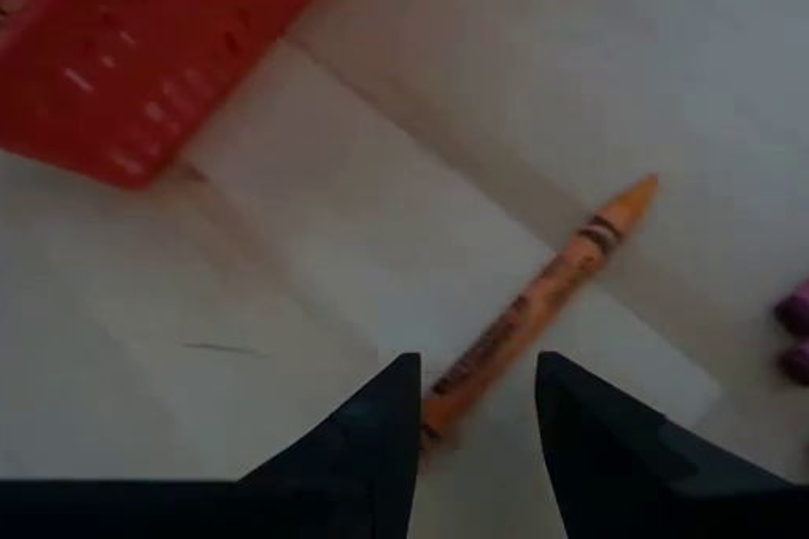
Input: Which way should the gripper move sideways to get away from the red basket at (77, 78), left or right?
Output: right
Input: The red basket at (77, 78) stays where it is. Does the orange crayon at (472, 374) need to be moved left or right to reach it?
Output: left
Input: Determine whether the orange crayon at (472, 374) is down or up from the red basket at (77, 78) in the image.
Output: down
